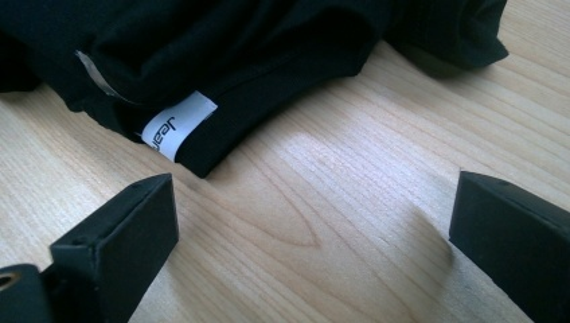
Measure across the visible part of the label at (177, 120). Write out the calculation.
True span ≈ 2.5 cm
Edges: (155, 149), (201, 92)
Span in the image = √((201 − 155)² + (149 − 92)²) = 73 px
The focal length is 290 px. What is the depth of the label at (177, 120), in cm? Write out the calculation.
Depth = focal length × true span / span in the image = 290 × 2.5 / 73 = 9.9 cm
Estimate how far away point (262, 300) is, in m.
0.090
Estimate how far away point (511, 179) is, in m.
0.109
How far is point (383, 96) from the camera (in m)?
0.124
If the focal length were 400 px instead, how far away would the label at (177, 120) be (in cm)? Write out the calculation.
Depth = focal length × true span / span in the image = 400 × 2.5 / 73 = 13.7 cm
